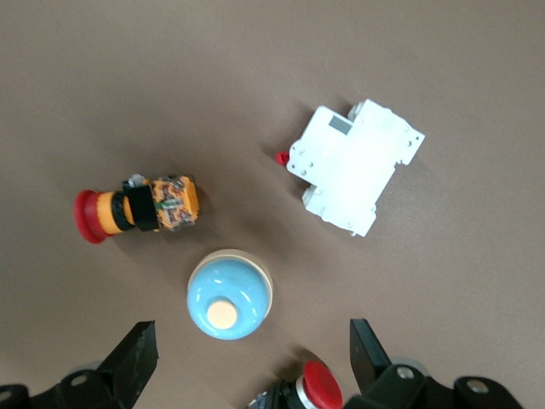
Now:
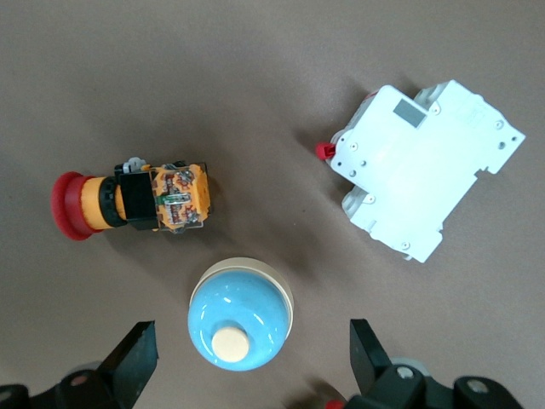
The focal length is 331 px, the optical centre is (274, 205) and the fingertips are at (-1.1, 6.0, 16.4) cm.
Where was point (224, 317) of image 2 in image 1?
[216, 293]
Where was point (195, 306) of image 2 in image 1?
[192, 289]
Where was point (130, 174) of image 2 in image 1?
[135, 187]
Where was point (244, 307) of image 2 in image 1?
[231, 284]
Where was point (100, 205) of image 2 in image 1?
[113, 214]
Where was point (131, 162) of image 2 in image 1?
[134, 178]
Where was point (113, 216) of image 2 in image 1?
[123, 221]
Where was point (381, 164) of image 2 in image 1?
[324, 164]
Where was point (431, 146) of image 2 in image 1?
[358, 148]
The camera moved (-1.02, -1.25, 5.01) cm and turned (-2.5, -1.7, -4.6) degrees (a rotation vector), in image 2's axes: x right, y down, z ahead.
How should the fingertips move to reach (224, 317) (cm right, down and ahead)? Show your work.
In image 1: (216, 293)
Lens distortion: small
Without the rotation = (216, 293) rotated by (2.5, 1.7, 4.6) degrees = (220, 273)
Parallax in y = 273 - 317 = -44 px
Pixels from centre = 273 - 205 = 68 px
Depth = (focal length × move down - pixels from centre × move ahead) / parallax = (331 × (-1.25) - 68 × 5.01) / (-44) = (-413.75 - 340.68) / (-44) = -754.43 / (-44) = 17.1 cm
Right of the camera = (x - centre x) × depth / focal length = (224 - 274) × 17.1 / 331 = -2.6 cm
Down from the camera = (y - centre y) × depth / focal length = (317 - 205) × 17.1 / 331 = 5.8 cm
Offset = (right, down, depth) - fingertips = (-2.6, 5.8, 17.1) - (-1.1, 6.0, 16.4) = (-1.5, -0.2, 0.7) cm
Would the fingertips close on that exact spot? maybe
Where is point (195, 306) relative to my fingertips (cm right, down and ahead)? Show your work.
In image 1: (192, 289)
Lens distortion: small
Without the rotation = (192, 289) rotated by (2.5, 1.7, 4.6) degrees = (197, 267)
Parallax in y = 267 - 306 = -39 px
Pixels from centre = 267 - 205 = 62 px
Depth = (focal length × move down - pixels from centre × move ahead) / parallax = (331 × (-1.25) - 62 × 5.01) / (-39) = (-413.75 - 310.62) / (-39) = -724.37 / (-39) = 18.6 cm
Right of the camera = (x - centre x) × depth / focal length = (195 - 274) × 18.6 / 331 = -4.4 cm
Down from the camera = (y - centre y) × depth / focal length = (306 - 205) × 18.6 / 331 = 5.7 cm
Offset = (right, down, depth) - fingertips = (-4.4, 5.7, 18.6) - (-1.1, 6.0, 16.4) = (-3.3, -0.3, 2.2) cm
Would the fingertips close on that exact spot? no
